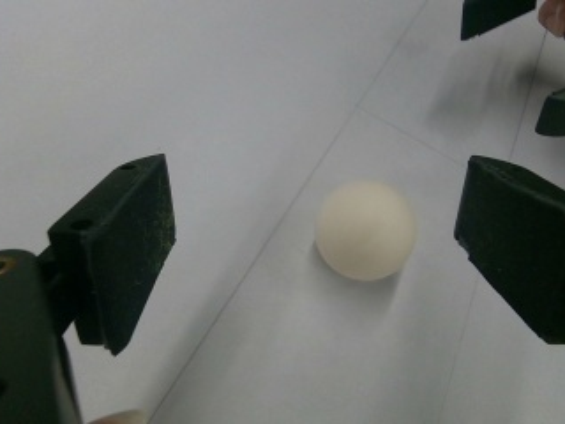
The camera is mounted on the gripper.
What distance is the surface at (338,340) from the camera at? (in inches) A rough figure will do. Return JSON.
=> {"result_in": 6}
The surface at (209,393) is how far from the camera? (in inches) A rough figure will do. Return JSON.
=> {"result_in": 5}
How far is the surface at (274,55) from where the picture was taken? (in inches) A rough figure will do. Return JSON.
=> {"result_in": 9}
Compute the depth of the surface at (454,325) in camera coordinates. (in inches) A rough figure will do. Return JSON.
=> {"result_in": 6}
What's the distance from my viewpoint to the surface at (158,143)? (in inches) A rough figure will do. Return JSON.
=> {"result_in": 7}
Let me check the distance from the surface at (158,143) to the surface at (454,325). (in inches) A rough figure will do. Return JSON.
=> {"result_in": 6}
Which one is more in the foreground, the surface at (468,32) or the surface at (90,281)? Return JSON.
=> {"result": "surface at (90,281)"}
